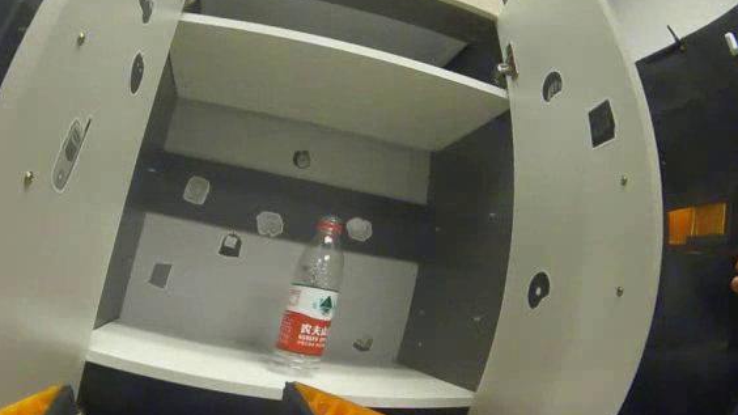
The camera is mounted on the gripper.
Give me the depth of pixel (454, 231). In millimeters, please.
Roughly 687 millimeters from the viewpoint.
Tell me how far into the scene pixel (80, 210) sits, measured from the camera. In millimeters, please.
Depth: 241 millimeters.
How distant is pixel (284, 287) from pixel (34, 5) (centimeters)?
Around 102.0 centimeters.
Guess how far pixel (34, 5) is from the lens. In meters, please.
The depth is 0.705 meters.
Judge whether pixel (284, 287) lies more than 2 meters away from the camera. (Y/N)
N
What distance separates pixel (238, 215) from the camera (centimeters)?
67.1 centimeters or so.
